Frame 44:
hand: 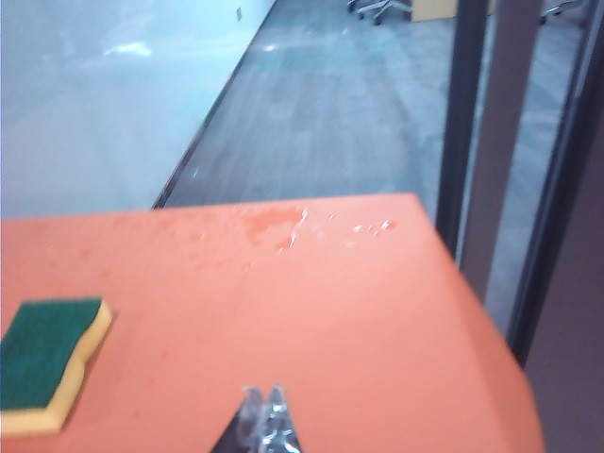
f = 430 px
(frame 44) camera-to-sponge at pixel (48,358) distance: 12 in.
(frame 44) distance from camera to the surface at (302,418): 11 in.
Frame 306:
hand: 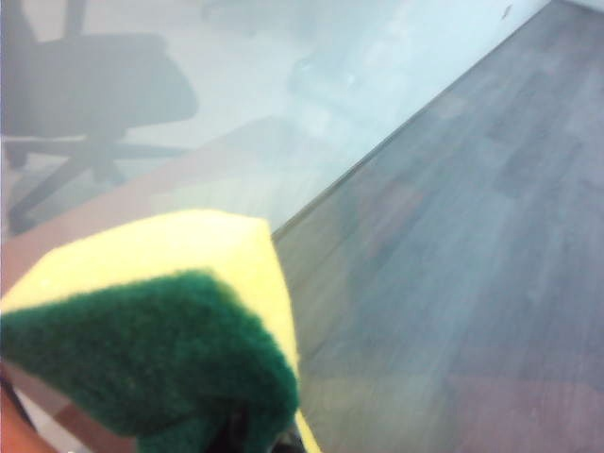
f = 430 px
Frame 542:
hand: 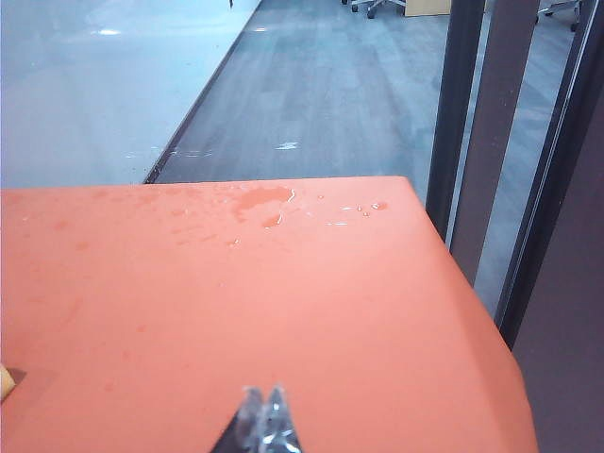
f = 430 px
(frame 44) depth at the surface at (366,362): 13 in.
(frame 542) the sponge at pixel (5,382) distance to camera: 11 in.
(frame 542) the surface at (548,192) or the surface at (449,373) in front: The surface at (449,373).
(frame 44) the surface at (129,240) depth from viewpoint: 19 in.
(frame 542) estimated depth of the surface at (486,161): 18 in.
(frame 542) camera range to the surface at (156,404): 11 in.
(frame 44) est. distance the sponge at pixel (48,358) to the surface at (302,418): 8 in.
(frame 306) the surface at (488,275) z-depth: 62 in.
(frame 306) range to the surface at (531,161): 90 in.
